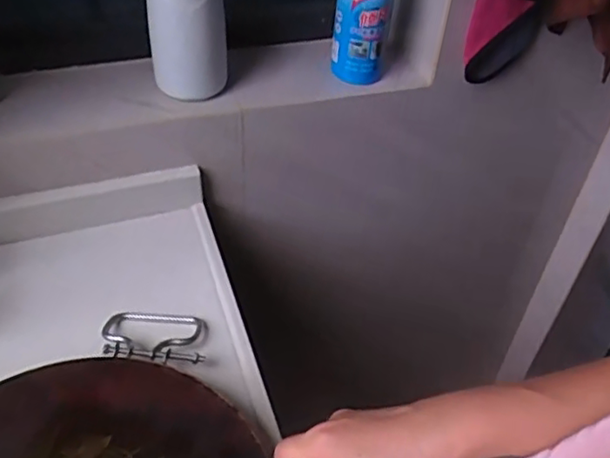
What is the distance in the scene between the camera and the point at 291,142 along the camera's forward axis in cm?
73.2

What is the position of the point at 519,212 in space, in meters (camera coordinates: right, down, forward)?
(0.364, -0.029, 1.000)

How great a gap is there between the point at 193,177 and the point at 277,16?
0.814ft

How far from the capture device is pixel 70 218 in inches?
26.98

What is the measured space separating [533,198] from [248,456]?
2.303ft

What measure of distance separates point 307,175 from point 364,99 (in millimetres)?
137

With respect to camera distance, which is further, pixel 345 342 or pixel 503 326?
pixel 503 326

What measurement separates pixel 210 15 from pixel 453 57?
28.6cm

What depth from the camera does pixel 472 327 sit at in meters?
1.130

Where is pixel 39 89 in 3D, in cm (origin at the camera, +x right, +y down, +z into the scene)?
(-30.1, -16.0, 69.4)

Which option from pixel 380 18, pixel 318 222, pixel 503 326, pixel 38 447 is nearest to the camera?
pixel 38 447

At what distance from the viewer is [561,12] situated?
663 millimetres

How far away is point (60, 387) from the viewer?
0.508 meters

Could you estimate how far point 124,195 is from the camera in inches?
27.19

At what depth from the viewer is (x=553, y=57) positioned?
2.488 ft

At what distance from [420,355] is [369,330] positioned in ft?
0.468

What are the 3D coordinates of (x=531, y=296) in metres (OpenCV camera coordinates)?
(0.430, 0.127, 1.131)

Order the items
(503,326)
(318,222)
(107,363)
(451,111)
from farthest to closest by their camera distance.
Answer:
(503,326) > (318,222) > (451,111) > (107,363)

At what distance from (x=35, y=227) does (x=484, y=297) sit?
0.763m

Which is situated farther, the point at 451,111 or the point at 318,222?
the point at 318,222

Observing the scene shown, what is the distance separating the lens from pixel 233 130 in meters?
0.692

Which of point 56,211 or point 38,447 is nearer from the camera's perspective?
point 38,447

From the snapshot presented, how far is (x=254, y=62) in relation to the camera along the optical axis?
73.1 centimetres
